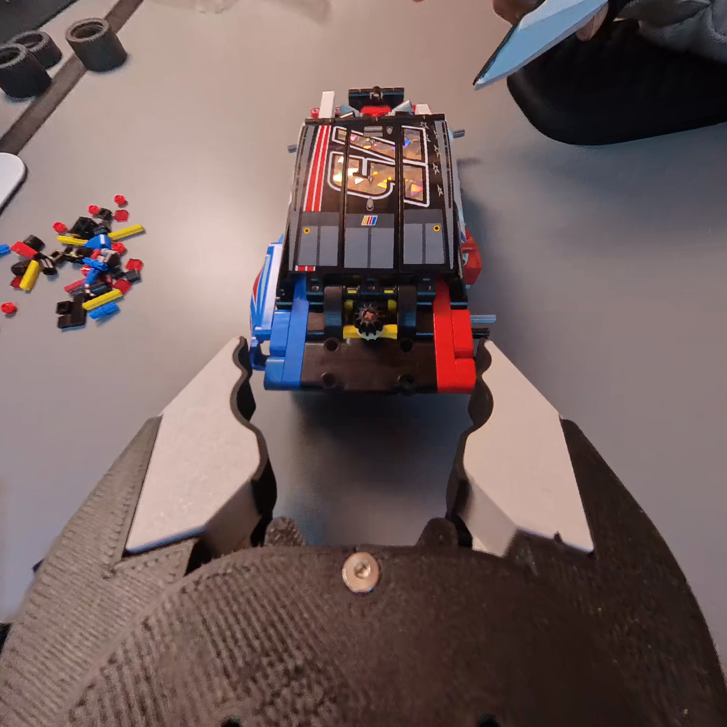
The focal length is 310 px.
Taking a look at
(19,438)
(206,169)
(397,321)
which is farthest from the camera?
(206,169)

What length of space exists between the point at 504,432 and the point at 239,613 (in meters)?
0.069

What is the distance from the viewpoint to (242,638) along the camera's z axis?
0.043 meters

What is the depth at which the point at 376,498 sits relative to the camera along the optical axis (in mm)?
153

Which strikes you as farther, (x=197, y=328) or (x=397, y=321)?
(x=197, y=328)

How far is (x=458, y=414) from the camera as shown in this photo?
0.167 metres

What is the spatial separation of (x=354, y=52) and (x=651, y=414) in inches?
15.53

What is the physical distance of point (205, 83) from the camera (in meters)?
0.289

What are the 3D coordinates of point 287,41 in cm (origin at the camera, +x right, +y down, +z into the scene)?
(-7.8, -32.9, 31.1)

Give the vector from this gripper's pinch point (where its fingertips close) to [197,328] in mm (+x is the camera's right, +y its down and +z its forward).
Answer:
(-105, -8, 40)

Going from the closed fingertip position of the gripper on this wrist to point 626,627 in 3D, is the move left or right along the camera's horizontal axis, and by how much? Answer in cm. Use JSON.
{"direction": "right", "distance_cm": 4.1}

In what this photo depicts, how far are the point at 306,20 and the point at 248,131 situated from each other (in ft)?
0.596

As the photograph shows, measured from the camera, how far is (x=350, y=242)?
0.133 m

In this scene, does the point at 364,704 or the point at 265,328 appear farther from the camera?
the point at 265,328

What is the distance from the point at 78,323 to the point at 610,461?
319 millimetres

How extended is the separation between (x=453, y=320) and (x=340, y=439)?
8.5 cm

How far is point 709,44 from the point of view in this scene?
22.2 cm

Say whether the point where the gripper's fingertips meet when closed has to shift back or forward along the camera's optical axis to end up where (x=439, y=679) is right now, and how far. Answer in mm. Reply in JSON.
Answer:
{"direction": "back", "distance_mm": 113}

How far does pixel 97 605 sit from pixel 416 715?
51 millimetres

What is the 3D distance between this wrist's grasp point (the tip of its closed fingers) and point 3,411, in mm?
214

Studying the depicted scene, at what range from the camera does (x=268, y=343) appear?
0.573 feet

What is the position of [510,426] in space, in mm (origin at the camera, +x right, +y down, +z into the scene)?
(40, 17, 83)

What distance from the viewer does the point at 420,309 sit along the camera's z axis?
0.448 feet

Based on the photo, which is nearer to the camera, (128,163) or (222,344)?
(222,344)

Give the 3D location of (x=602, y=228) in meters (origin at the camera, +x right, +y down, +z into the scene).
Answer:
(0.164, -0.093, 0.209)

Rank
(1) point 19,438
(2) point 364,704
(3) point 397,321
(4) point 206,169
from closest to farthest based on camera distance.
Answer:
(2) point 364,704 → (3) point 397,321 → (1) point 19,438 → (4) point 206,169

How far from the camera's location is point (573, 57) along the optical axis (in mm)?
247
